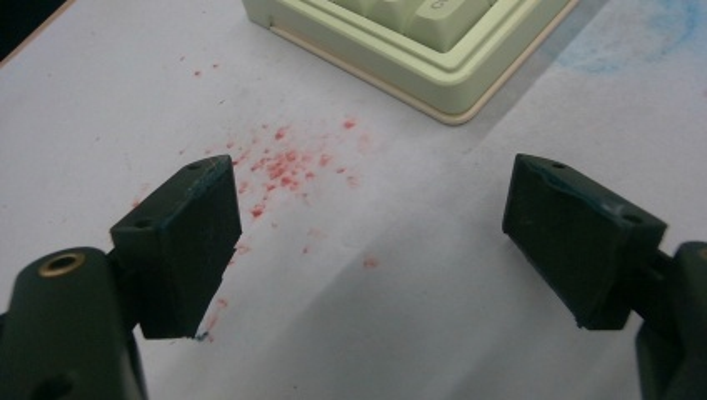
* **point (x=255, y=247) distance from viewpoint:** 13.5 cm.
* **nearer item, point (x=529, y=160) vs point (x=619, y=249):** Point (x=619, y=249).
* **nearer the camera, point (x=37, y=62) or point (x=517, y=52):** Point (x=517, y=52).
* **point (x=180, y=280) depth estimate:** 7.3 cm.
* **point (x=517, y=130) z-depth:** 11.8 cm.
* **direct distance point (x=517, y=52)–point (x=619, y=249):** 8.0 cm.
